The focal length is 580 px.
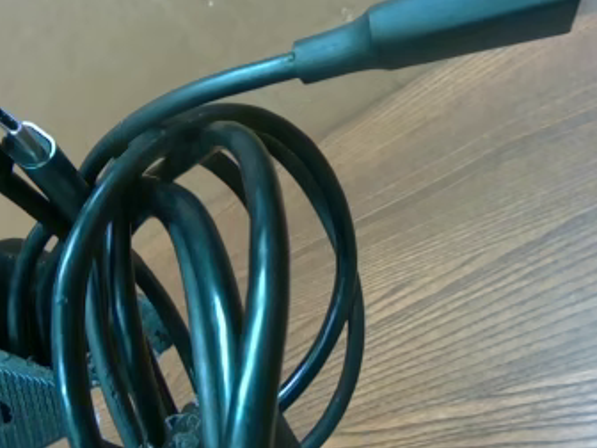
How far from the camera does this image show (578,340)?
419 millimetres

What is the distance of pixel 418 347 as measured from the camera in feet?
1.63

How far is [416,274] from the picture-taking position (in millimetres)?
537

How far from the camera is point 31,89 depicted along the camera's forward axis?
690 mm

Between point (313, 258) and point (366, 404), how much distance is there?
185 millimetres

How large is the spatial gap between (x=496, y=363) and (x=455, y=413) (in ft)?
0.16

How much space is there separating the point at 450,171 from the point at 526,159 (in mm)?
74

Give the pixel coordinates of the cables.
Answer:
(219, 264)

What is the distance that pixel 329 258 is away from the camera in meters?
0.62

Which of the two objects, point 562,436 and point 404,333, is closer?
point 562,436

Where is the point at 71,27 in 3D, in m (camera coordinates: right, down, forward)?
(-0.254, -0.221, 0.626)

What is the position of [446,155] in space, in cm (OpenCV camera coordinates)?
(14.6, -6.8, 58.7)

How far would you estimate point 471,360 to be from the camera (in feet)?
1.51

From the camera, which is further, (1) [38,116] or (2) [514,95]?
(1) [38,116]

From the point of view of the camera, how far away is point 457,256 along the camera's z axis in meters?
0.52

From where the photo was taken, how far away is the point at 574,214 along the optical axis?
46.8cm

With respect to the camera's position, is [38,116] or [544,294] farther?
[38,116]

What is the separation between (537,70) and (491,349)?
0.916 ft
